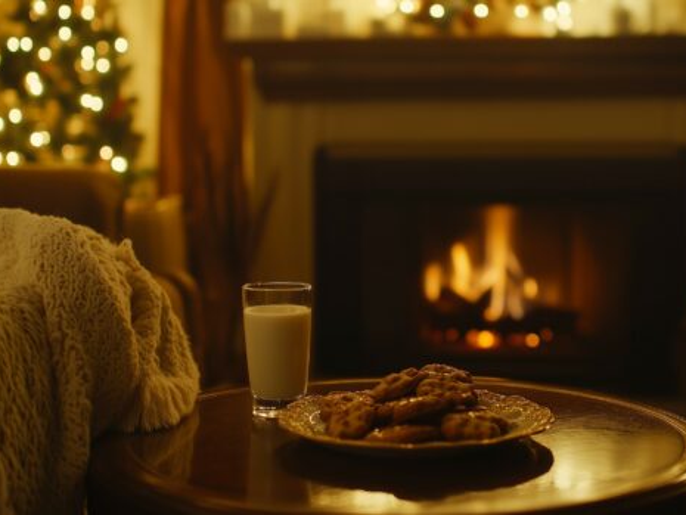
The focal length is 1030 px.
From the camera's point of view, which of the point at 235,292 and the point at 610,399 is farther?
the point at 235,292

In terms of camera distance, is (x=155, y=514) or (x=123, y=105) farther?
(x=123, y=105)

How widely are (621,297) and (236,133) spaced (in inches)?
54.7

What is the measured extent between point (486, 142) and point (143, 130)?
4.31 ft

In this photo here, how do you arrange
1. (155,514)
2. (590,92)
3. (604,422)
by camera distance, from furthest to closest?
(590,92) → (604,422) → (155,514)

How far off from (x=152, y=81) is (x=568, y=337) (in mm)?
1769

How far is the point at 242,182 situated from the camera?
342 centimetres

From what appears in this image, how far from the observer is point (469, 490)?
835mm

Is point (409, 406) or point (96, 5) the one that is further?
point (96, 5)

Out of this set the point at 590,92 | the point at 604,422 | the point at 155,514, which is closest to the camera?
the point at 155,514

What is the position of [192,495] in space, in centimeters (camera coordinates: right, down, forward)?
(-12, 19, 83)

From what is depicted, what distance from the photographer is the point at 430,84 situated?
3.19m

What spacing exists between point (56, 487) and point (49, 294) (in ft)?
0.63

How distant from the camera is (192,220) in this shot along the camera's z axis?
10.9 ft

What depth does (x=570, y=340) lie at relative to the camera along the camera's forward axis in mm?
3166

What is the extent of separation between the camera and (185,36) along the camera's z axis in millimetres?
3589

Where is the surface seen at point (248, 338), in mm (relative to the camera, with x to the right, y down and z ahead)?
(-104, 90, 1140)

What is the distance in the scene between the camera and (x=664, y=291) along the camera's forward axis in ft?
10.2

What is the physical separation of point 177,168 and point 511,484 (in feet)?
9.55

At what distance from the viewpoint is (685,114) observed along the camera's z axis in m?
3.17

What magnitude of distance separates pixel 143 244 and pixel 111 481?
1765mm

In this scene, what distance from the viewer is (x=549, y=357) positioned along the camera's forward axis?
3.12 meters

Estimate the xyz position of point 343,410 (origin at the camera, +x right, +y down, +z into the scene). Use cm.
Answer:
(0, 14, 97)
